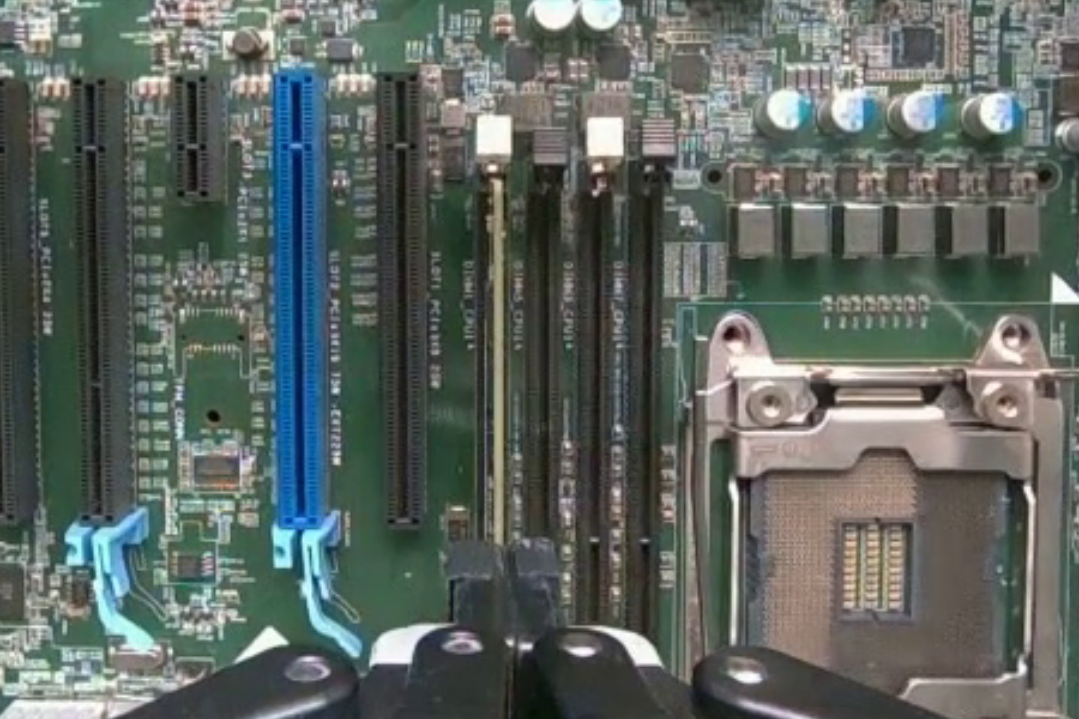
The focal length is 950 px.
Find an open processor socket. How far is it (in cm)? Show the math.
Pixel: (871, 550)
Edges: (694, 530), (1063, 530)
Size in the image = 1063 - 694 = 369 px
True size ~ 7.5 cm
Depth = focal length * true size / size in the image = 950 * 7.5 / 369 = 19.3 cm
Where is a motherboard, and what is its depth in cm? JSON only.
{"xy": [233, 10], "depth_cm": 19.3}
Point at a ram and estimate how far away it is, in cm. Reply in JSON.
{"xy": [495, 372], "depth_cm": 18.9}
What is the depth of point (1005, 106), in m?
0.18
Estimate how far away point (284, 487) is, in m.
0.19
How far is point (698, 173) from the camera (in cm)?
19.1
